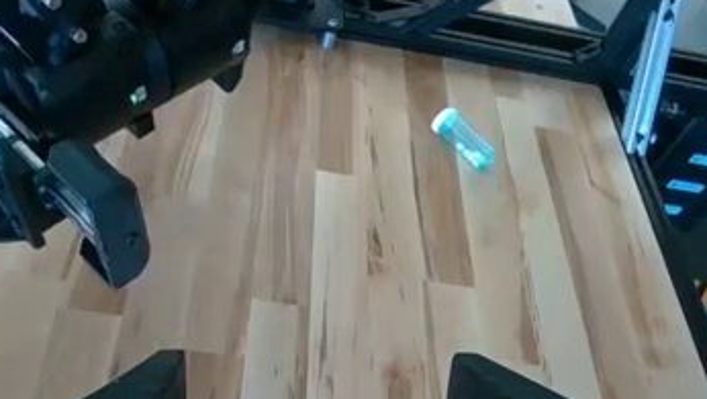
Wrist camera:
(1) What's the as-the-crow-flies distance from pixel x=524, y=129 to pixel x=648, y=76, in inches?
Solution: About 5.4 inches
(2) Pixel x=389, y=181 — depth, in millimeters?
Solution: About 596 millimeters
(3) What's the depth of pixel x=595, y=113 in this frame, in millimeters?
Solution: About 745 millimeters
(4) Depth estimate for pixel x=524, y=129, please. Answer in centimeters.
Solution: About 69.3 centimeters
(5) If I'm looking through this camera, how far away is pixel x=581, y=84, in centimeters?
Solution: About 77.5 centimeters
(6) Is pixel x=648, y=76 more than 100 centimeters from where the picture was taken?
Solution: Nope
